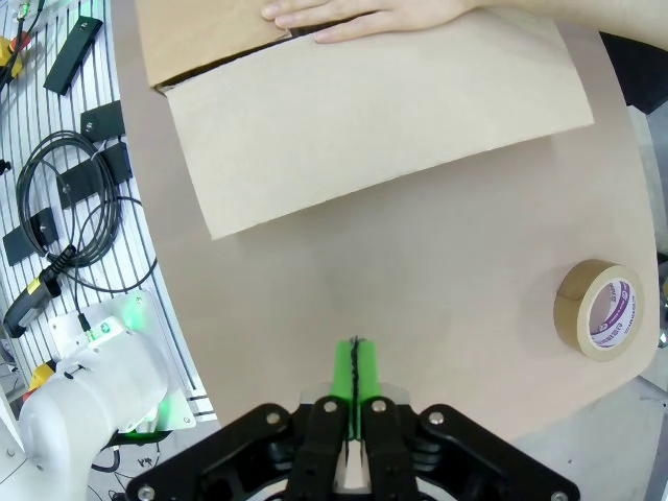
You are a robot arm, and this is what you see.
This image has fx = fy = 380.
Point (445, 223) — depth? Roughly 364 millimetres from the viewpoint.
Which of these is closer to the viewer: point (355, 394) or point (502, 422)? Going with point (355, 394).
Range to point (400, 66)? Estimated at 246 millimetres.
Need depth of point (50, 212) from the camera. About 510 millimetres.
